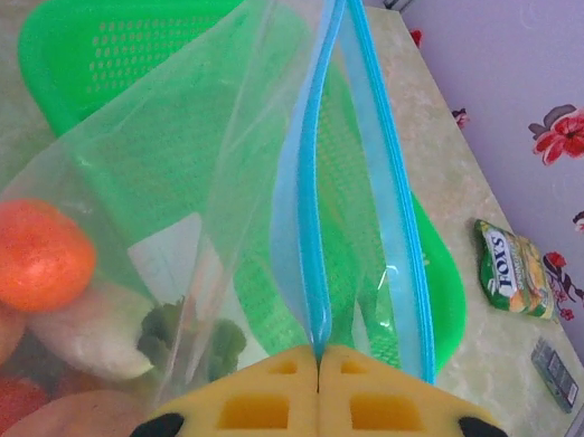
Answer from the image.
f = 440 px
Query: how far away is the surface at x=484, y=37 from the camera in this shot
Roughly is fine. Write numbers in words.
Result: Seven hundred eight millimetres.
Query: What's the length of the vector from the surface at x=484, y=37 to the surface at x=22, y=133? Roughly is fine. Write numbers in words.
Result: Six hundred eighty-six millimetres.
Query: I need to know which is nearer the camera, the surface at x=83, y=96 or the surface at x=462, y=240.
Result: The surface at x=83, y=96.
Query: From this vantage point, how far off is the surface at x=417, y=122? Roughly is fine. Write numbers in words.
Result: Six hundred sixty-eight millimetres.
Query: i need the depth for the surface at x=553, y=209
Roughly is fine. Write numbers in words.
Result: Six hundred ninety-one millimetres.
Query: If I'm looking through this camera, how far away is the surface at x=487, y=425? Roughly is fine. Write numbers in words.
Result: Sixty millimetres.
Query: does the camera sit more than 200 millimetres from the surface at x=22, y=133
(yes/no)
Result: Yes.
